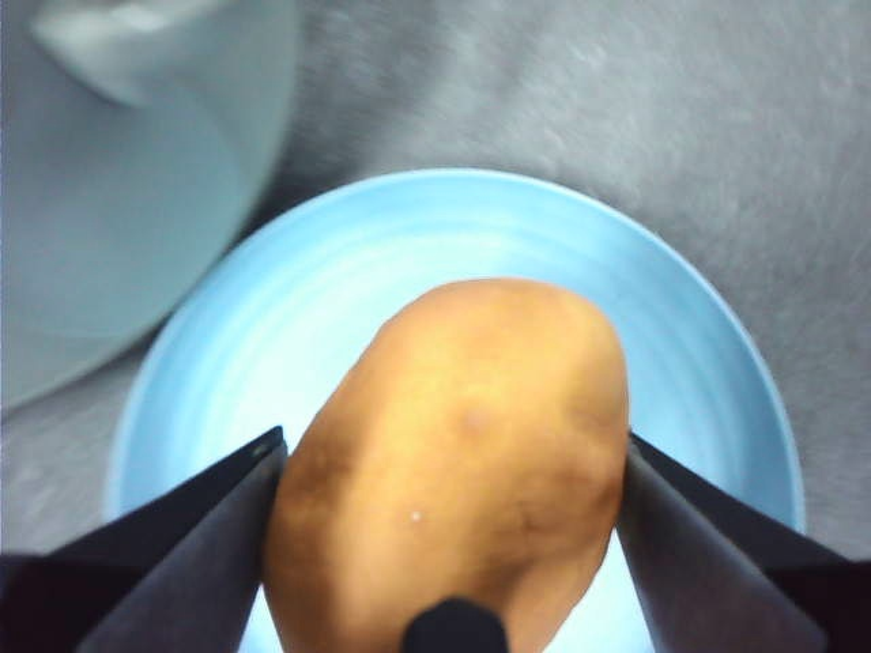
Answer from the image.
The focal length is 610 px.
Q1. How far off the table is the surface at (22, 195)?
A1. 9.7 centimeters.

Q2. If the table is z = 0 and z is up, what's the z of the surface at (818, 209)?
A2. 0.0 centimeters.

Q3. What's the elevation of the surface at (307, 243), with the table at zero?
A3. 1.9 centimeters.

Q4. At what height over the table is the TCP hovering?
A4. 7.5 centimeters.

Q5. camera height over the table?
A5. 21.1 centimeters.

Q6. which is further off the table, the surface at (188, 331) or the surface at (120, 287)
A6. The surface at (120, 287).

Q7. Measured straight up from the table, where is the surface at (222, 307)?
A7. 2.0 centimeters.

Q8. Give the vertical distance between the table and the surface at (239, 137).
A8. 5.1 centimeters.

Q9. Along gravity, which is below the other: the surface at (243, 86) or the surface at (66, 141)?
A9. The surface at (243, 86).

